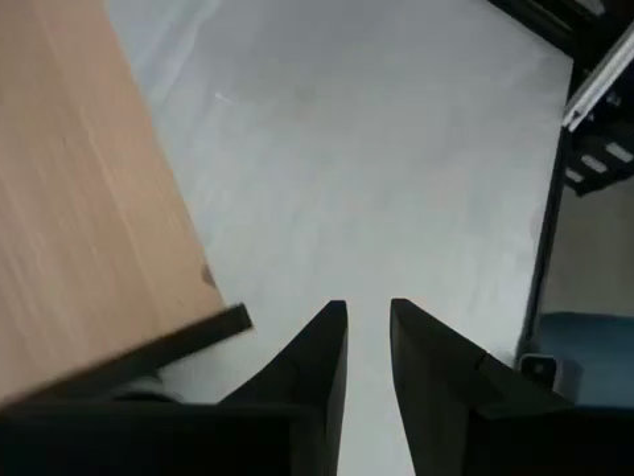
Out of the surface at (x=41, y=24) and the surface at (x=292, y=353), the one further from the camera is the surface at (x=41, y=24).
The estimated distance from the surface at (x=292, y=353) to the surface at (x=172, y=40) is 39 centimeters.
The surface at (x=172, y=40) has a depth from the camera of 38 centimeters.
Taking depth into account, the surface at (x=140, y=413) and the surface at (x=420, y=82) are 48 centimeters apart.
